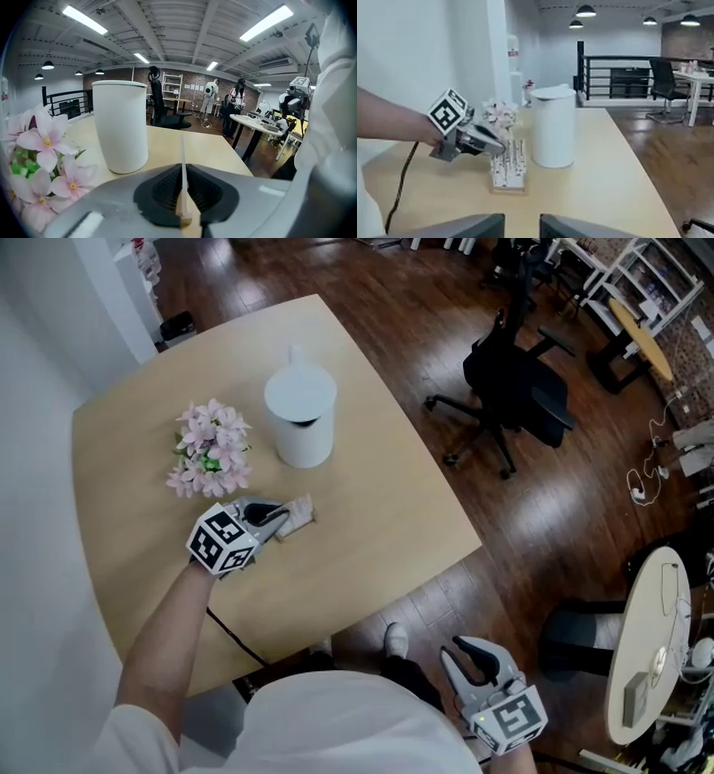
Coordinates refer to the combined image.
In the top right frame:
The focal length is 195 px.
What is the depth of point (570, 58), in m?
5.518
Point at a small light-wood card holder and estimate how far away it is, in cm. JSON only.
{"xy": [508, 185], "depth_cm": 48.8}
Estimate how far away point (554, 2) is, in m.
5.081
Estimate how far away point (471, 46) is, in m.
1.418
